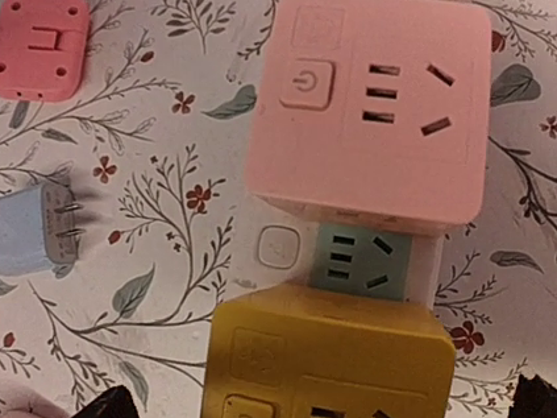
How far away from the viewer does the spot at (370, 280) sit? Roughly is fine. Estimated at 16 cm.
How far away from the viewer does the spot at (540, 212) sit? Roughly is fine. Estimated at 17 cm.
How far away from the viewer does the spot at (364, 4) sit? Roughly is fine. Estimated at 11 cm.
